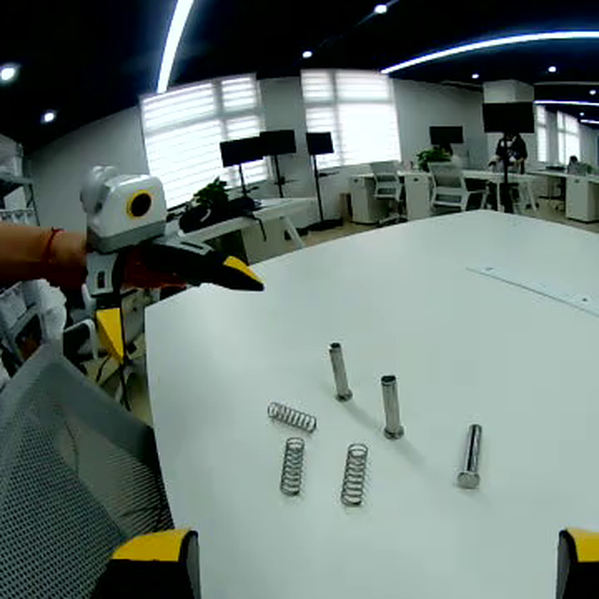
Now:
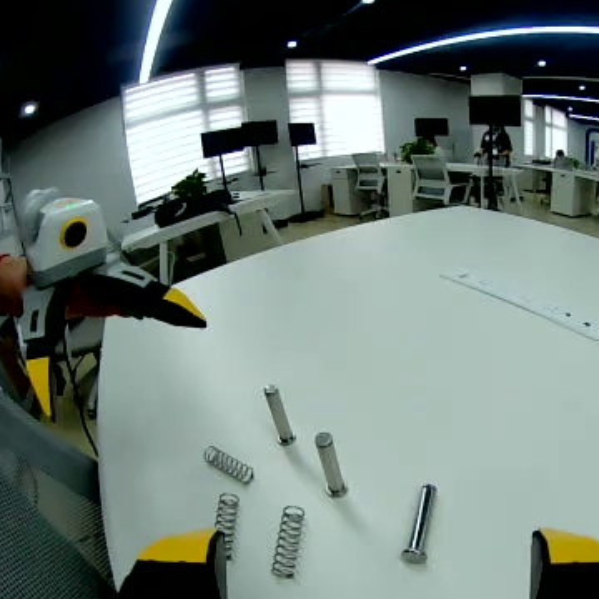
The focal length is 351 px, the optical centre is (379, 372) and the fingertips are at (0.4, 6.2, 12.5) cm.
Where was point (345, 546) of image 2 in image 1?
[404, 478]
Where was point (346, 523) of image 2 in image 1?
[404, 459]
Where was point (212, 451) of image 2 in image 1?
[274, 407]
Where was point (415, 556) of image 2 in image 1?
[468, 479]
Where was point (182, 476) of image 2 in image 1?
[246, 430]
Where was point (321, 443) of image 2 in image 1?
[386, 383]
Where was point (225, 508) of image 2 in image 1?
[292, 454]
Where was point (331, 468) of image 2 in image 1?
[392, 409]
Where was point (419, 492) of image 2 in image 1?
[468, 430]
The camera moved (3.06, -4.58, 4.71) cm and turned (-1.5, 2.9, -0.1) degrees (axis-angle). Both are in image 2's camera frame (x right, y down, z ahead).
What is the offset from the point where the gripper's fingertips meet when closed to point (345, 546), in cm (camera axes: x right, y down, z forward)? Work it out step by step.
Same point in image 1: (404, 478)
Lens distortion: too large to triangulate
Estimated depth ≈ 22.2 cm
Right of the camera ≈ -2.4 cm
Down from the camera ≈ 12.1 cm
Offset = (right, down, depth) - fingertips = (-2.4, 12.1, 22.2) - (0.4, 6.2, 12.5) = (-2.8, 5.9, 9.7) cm
Would closing now pinch that exact spot? no
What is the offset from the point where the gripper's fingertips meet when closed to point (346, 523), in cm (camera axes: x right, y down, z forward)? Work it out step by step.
Same point in image 1: (404, 459)
Lens distortion: too large to triangulate
Estimated depth ≈ 23.7 cm
Right of the camera ≈ -2.4 cm
Down from the camera ≈ 10.9 cm
Offset = (right, down, depth) - fingertips = (-2.4, 10.9, 23.7) - (0.4, 6.2, 12.5) = (-2.8, 4.7, 11.2) cm
Would closing now pinch that exact spot? no
